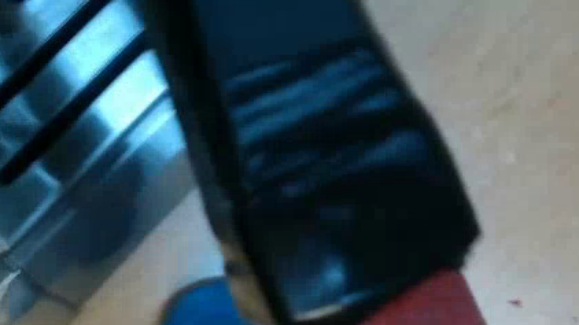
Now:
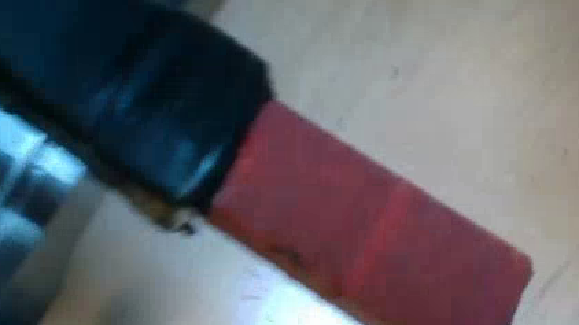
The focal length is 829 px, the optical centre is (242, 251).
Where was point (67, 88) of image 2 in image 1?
moved
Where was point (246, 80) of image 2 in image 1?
moved
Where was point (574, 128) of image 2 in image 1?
out of view
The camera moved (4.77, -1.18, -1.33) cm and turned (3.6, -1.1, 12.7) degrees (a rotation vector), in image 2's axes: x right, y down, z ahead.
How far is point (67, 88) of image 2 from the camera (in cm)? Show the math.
In image 1: it moved, so can't triangulate
Estimated depth ≈ 11.5 cm
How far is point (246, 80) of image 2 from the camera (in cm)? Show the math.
In image 1: it moved, so can't triangulate
Estimated depth ≈ 11.8 cm
